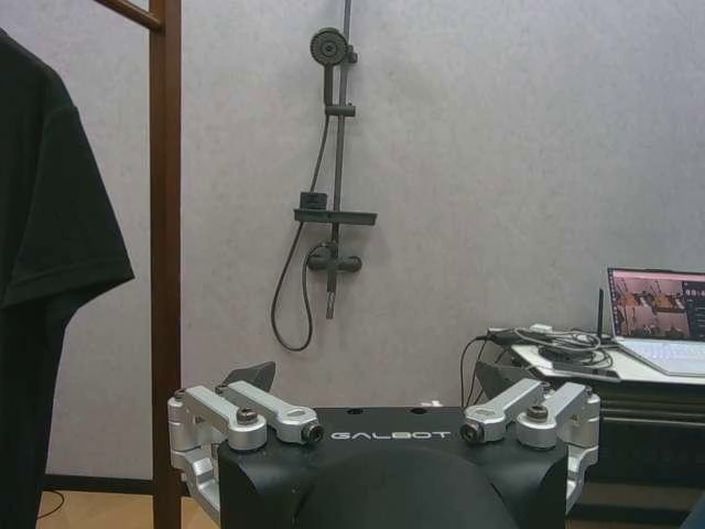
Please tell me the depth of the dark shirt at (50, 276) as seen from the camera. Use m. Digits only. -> 0.40
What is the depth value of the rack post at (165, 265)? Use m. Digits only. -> 0.77
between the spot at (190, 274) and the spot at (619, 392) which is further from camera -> spot at (190, 274)
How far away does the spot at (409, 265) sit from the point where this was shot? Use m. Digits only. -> 1.57
